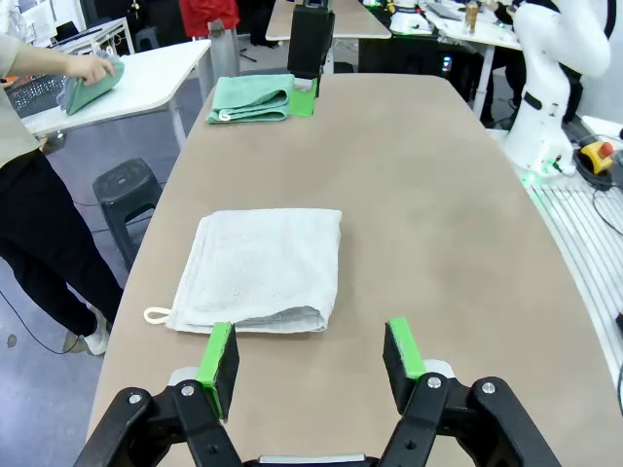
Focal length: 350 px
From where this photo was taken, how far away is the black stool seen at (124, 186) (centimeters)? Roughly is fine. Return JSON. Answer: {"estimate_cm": 132}
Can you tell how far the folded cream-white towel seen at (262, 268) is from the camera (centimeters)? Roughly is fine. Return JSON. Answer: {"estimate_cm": 43}
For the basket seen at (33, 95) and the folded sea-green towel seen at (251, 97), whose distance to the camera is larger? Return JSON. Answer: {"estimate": "basket"}
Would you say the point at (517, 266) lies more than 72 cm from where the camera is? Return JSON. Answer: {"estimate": false}
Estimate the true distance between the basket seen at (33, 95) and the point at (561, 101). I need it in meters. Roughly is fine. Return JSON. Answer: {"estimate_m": 1.58}
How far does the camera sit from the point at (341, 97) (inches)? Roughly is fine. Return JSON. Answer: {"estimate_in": 29}
